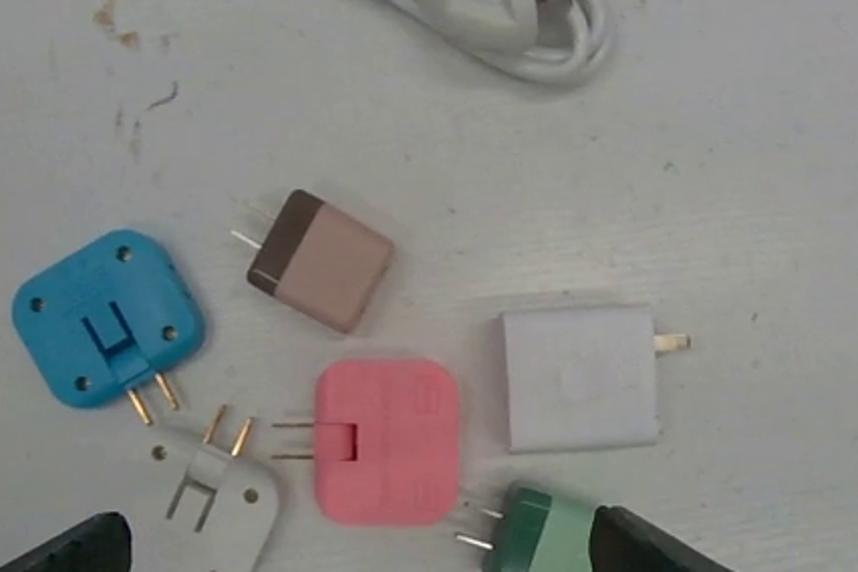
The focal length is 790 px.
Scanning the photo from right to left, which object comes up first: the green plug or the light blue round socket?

the green plug

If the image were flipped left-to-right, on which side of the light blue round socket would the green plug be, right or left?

left

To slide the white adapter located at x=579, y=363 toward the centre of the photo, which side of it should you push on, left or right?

right

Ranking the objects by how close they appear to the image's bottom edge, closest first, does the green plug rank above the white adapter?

yes

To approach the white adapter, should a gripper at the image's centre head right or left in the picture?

right

